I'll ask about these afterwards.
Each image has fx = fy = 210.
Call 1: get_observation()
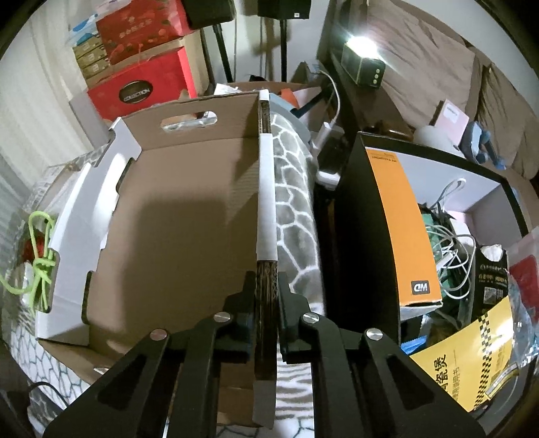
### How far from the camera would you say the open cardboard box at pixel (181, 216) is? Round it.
Around 17 centimetres

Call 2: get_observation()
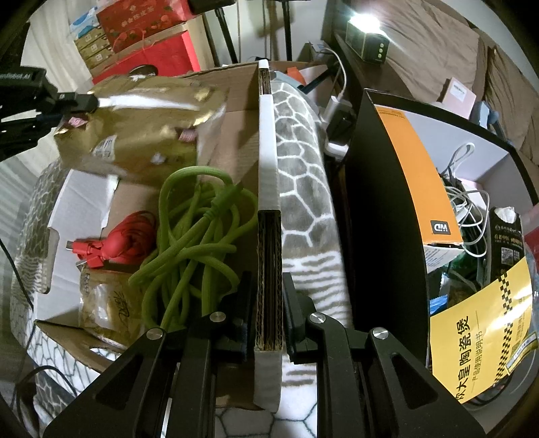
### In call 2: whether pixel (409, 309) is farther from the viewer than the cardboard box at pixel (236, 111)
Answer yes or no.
No

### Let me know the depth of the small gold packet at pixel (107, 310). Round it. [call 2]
Around 10 centimetres

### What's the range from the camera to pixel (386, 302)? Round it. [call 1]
Around 10 centimetres

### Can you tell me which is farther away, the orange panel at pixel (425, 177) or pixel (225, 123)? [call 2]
Pixel (225, 123)

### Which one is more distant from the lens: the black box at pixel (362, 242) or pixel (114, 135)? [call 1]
Pixel (114, 135)

